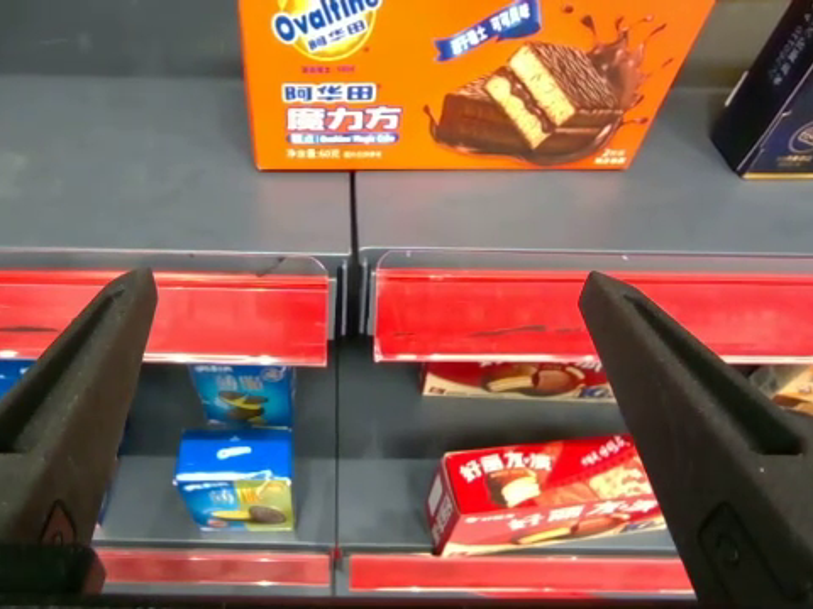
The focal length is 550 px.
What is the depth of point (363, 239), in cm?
23.9
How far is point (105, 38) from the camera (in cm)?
34.6
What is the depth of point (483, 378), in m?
0.63
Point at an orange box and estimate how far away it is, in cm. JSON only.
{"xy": [400, 83], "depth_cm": 23.3}
